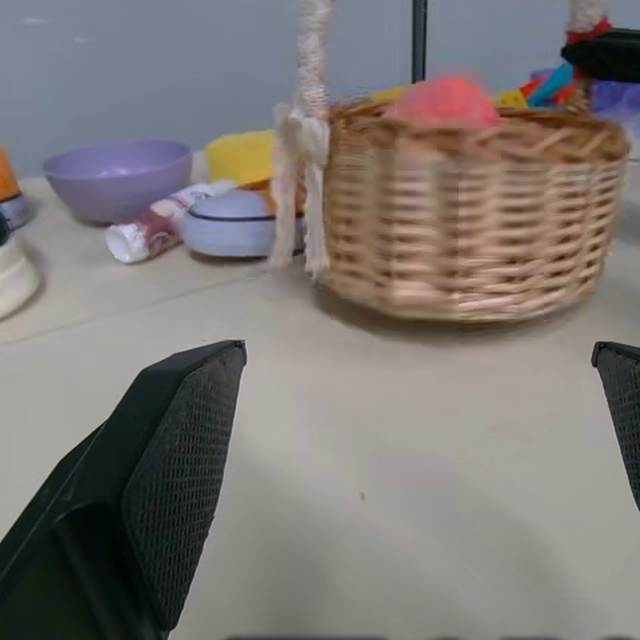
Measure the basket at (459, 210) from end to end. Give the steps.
Actual size ≈ 15.0 cm
Opposite edges: (324, 209), (616, 212)
Apparent size = √((616 − 324)² + (212 − 209)²) = 292 px
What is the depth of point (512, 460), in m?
0.227
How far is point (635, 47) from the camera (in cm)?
30.5
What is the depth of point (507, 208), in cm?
23.6
